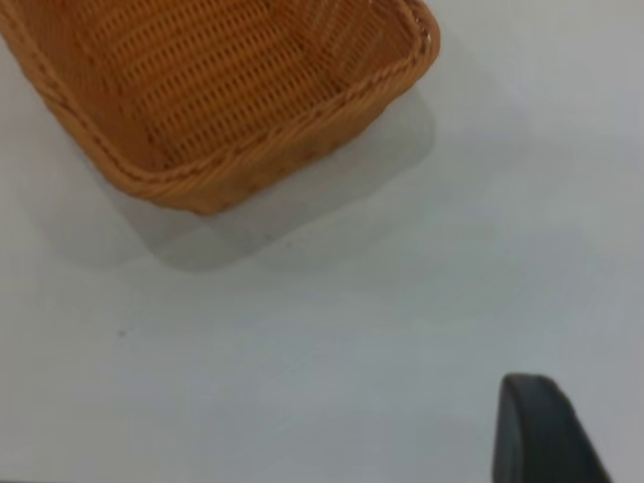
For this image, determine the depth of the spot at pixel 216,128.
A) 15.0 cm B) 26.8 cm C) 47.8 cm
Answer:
C
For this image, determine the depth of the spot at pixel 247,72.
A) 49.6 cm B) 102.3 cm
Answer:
A
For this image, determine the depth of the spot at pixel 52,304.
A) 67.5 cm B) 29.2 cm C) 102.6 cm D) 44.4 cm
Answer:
D
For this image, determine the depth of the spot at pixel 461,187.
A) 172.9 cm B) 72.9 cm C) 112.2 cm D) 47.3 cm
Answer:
D
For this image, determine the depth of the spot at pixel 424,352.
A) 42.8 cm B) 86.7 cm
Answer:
A
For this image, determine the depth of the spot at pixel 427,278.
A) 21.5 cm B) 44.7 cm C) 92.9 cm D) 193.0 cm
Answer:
B
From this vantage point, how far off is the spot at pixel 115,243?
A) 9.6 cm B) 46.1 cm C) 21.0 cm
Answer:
B
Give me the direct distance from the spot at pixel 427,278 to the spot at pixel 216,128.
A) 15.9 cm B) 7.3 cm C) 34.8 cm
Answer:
A
